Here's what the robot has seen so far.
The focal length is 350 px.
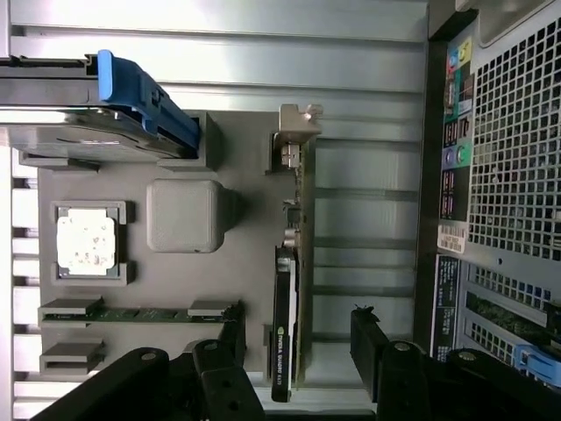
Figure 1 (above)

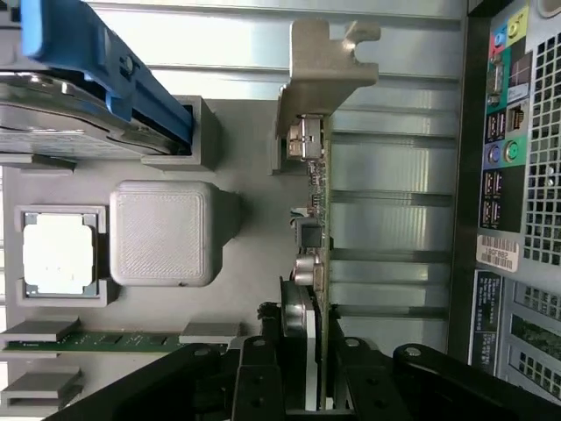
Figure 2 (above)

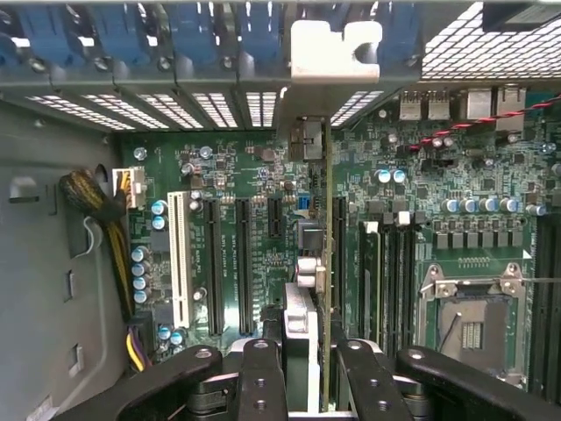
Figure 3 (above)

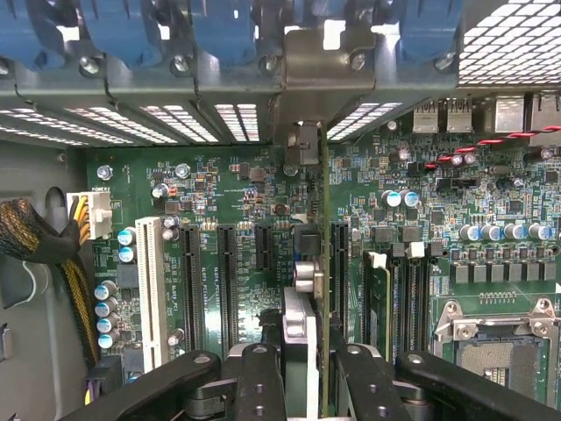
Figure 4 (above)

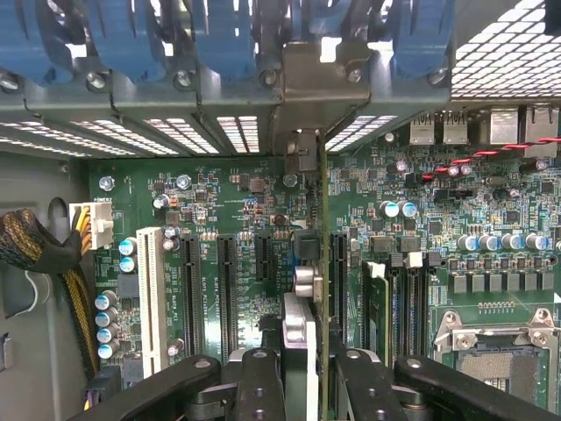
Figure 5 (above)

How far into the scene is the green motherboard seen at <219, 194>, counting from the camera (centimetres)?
19.2
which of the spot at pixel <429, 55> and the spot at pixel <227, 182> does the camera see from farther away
spot at pixel <227, 182>
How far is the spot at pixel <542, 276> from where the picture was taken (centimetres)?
19.8
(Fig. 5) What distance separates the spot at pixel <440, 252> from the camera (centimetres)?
19.9
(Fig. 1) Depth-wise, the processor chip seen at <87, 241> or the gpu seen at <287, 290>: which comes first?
gpu
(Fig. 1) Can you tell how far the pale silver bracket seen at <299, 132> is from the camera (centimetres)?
15.5
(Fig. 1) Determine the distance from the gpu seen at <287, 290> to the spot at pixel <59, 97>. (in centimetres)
14.3
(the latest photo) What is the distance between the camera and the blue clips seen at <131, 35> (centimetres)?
6.8
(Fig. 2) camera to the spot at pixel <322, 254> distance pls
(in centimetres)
13.1
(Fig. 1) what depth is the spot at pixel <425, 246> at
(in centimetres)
26.6
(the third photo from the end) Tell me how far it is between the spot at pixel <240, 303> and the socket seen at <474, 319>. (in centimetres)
16.2
